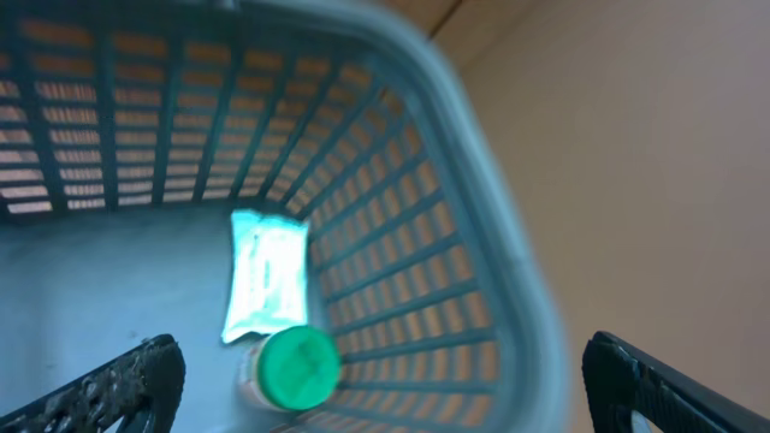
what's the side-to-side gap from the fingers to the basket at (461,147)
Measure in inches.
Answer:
right 2.1 in
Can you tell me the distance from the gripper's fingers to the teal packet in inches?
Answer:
12.6 in
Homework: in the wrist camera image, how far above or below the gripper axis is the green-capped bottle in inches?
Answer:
down 7.2 in
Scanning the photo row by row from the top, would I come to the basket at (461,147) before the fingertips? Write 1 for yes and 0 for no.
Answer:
1
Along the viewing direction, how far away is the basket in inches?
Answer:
11.0 in
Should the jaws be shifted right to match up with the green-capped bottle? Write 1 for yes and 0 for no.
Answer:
0
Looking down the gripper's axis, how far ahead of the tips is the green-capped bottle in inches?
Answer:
6.4 in
